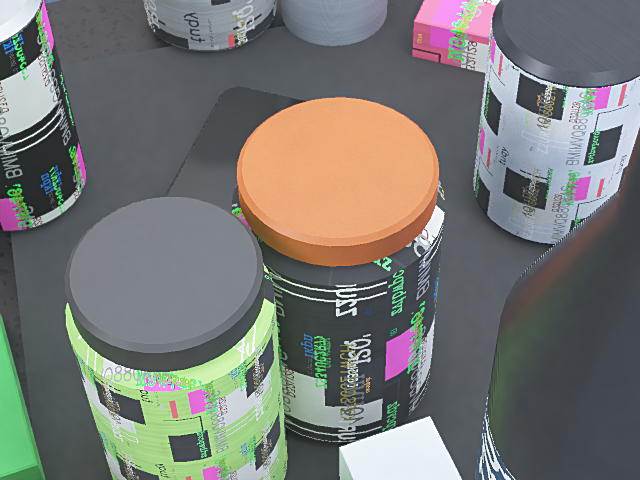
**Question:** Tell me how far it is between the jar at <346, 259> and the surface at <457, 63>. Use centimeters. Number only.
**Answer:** 26.8

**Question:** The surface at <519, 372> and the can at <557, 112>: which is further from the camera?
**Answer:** can at <557, 112>

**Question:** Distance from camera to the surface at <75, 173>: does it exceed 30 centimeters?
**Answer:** Yes

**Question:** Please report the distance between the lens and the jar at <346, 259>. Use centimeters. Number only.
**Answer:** 42.1

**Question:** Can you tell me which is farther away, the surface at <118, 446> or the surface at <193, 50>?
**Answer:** surface at <193, 50>

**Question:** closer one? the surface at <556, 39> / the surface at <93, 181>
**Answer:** surface at <556, 39>

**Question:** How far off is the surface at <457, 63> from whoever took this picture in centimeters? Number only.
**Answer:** 66.1

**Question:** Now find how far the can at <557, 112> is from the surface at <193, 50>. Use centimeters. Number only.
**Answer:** 23.6

